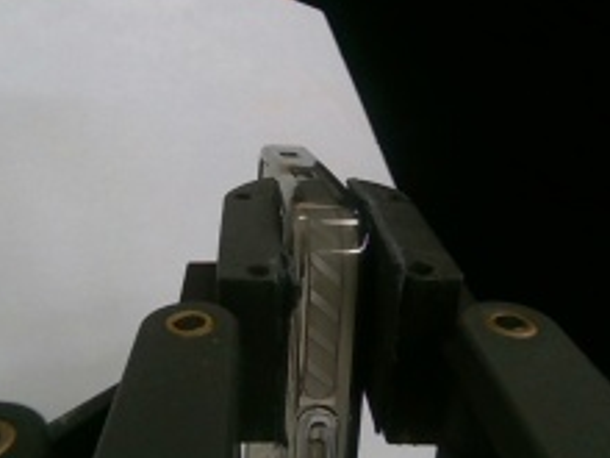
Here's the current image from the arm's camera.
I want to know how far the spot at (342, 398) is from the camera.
9.0 cm.
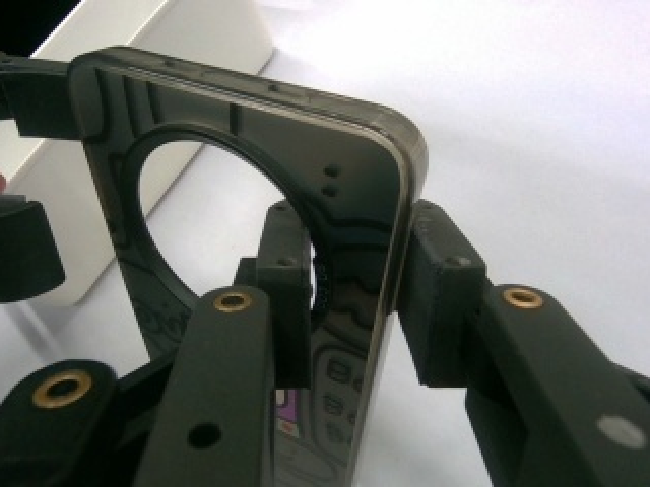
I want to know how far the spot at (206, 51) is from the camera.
30.6 cm.
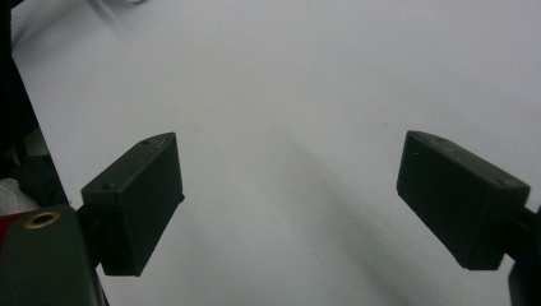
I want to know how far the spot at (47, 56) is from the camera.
31.8 cm.
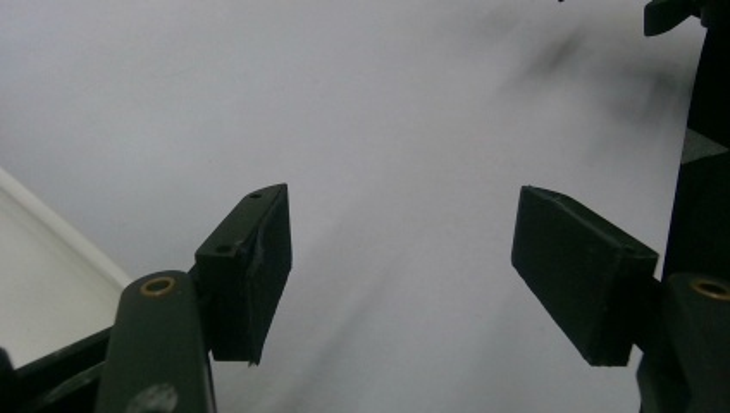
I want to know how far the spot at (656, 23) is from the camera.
22.0 cm.
